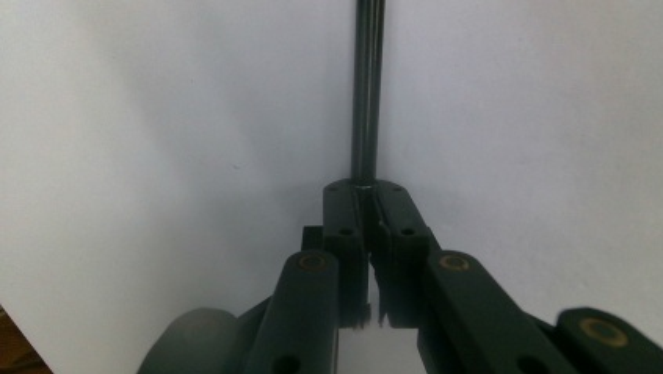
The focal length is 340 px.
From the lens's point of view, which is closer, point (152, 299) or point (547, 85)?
point (547, 85)

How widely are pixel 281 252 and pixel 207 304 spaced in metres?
0.04

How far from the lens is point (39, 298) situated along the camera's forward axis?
4.89 inches

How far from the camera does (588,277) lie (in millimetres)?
114

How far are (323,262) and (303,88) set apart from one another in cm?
5.5

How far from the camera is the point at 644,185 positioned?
10.4cm

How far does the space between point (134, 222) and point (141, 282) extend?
23 mm

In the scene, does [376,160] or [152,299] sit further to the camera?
[152,299]

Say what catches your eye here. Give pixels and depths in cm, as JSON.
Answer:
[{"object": "thin dark rod", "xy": [369, 94], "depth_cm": 9.3}]

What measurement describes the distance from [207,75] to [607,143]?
0.12 m

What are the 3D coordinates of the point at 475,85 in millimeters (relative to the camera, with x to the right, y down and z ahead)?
(41, -29, 98)

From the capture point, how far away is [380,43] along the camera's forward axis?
0.292 ft

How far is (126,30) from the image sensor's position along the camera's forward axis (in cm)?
9.7

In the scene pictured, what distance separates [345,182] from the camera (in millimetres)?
100

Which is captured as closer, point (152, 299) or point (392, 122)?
point (392, 122)

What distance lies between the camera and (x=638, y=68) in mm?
94

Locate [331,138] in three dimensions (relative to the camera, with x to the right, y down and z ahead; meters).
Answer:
(0.000, -0.015, 0.104)

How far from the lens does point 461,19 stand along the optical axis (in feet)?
0.30
